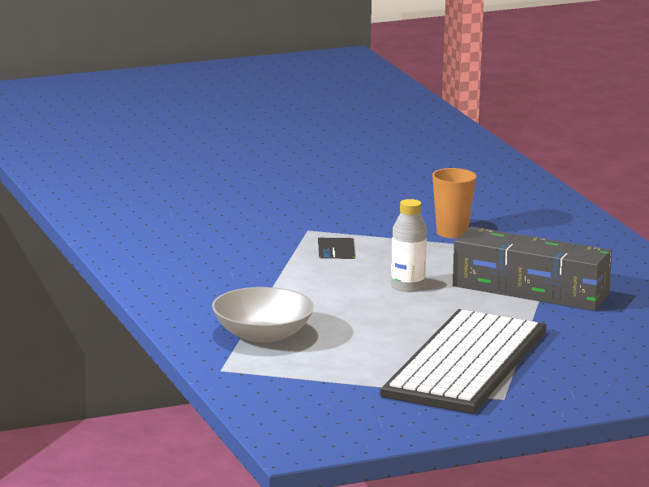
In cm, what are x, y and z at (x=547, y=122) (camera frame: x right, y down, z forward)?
(57.6, -31.4, 670.2)

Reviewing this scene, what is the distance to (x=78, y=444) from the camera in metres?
4.831

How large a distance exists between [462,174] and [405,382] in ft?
2.112

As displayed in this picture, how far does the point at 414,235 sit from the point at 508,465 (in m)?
1.185

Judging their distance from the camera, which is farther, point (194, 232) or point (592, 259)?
point (194, 232)

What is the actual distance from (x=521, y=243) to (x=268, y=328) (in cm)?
43.7

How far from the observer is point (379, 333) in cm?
357.8

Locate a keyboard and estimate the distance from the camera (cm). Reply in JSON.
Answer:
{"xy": [463, 361], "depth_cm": 344.8}

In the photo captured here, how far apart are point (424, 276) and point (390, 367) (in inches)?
11.59

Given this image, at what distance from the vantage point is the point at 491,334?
11.600 feet

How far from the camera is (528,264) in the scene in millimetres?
3686

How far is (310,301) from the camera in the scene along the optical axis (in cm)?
357.1

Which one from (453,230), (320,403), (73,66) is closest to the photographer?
(320,403)

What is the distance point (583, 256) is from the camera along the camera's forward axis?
3674 millimetres

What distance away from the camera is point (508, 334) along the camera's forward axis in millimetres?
3542

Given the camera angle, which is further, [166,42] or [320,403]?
[166,42]

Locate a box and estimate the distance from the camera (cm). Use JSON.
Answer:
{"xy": [532, 268], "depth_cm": 368.5}

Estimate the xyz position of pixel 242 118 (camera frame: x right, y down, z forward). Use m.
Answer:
(-0.142, -0.214, 4.460)

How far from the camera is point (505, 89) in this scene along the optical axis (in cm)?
695.9
